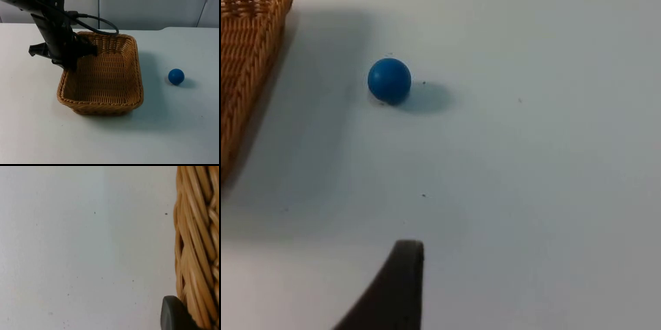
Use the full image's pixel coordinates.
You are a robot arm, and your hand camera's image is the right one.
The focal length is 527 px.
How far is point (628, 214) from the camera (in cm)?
43.3
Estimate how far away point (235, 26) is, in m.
0.599
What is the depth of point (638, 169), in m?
0.462
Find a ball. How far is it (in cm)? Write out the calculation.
Position in the image: (390, 81)
Edge pixels: (383, 102), (394, 58)
Size in pixels = √((394 - 383)² + (102 - 58)²) = 45 px
Actual size ≈ 4.5 cm
Distance = focal length × actual size / size in pixels = 527 × 4.5 / 45 = 52.7 cm
